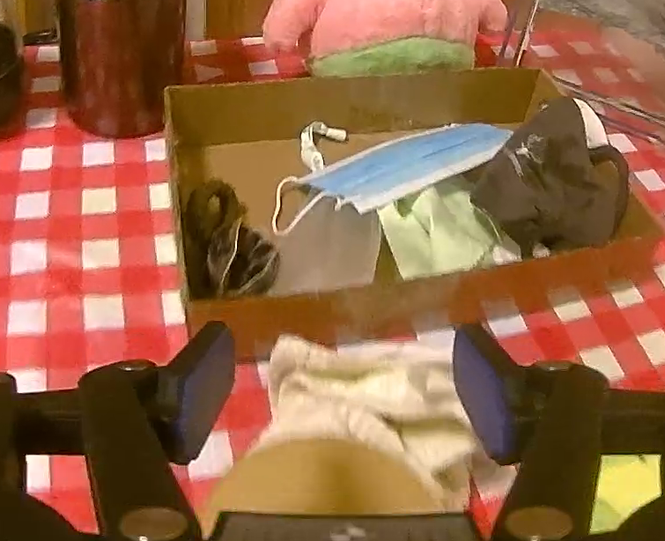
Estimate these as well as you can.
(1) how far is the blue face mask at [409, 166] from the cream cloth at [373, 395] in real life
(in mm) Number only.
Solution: 216
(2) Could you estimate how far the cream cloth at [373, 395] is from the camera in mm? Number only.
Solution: 328
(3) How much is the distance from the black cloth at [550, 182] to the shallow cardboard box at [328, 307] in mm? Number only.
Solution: 195
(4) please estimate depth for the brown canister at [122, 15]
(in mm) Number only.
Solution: 459
